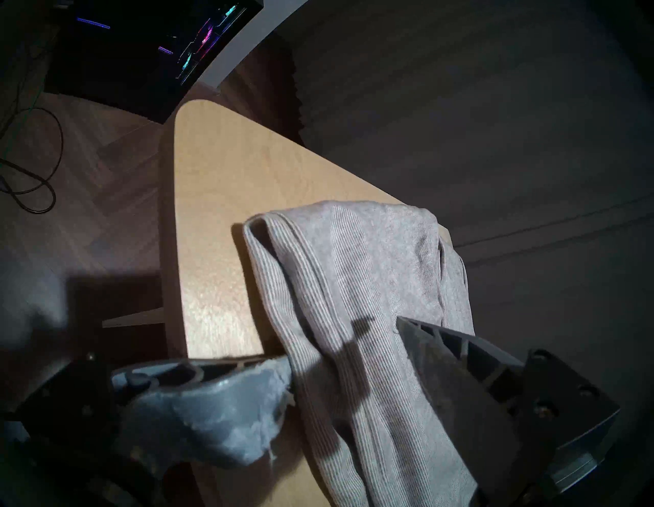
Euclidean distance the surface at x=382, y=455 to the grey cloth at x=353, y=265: 10.1 cm
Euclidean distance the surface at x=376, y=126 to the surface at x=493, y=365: 136.1 cm
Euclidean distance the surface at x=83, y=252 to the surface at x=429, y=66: 154.5 cm
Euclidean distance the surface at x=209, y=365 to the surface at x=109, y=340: 76.5 cm
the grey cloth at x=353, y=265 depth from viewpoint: 13.6 cm
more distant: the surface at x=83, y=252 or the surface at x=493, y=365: The surface at x=83, y=252
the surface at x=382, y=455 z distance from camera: 11.4 cm
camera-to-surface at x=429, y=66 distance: 106.1 cm
